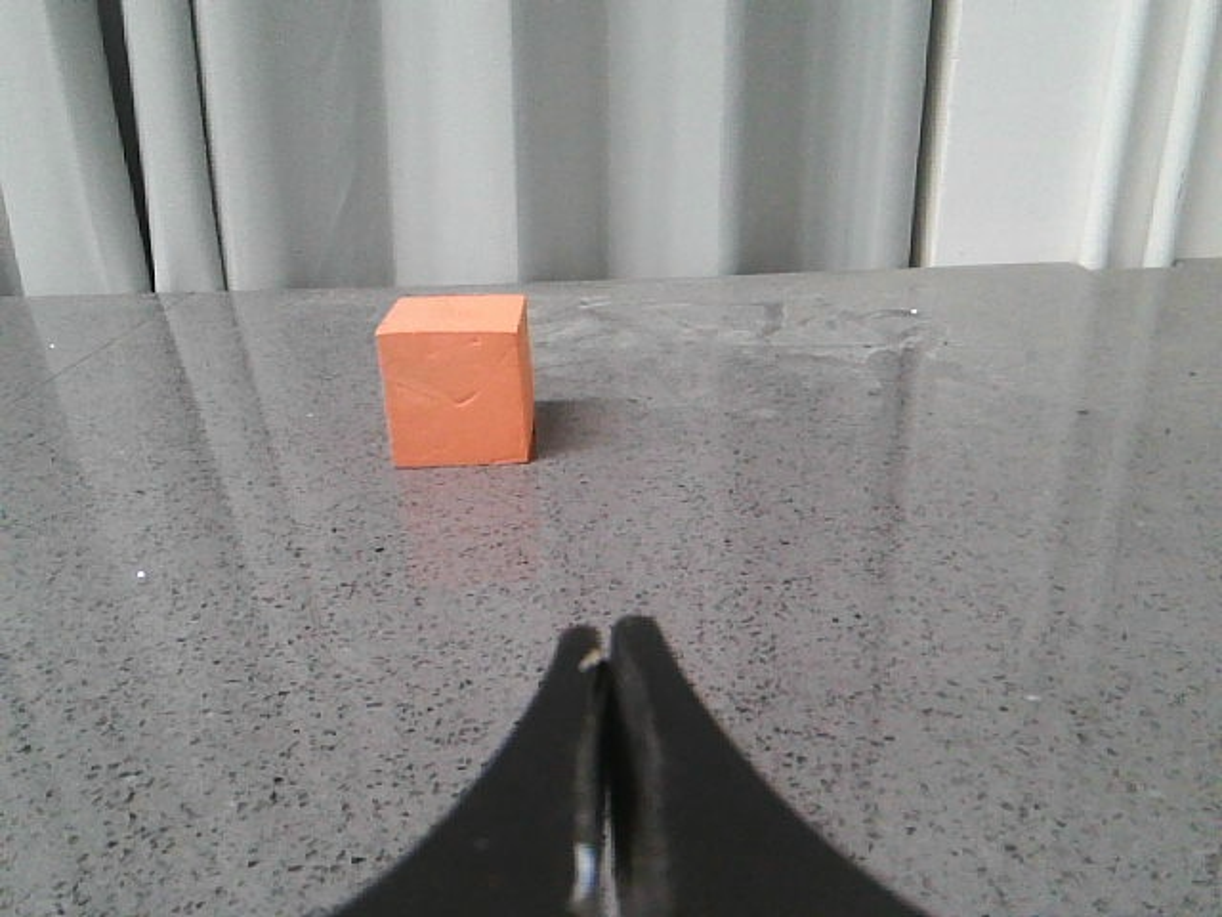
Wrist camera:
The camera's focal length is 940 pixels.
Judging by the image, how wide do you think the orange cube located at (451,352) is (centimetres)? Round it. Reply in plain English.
Best guess: 6 cm.
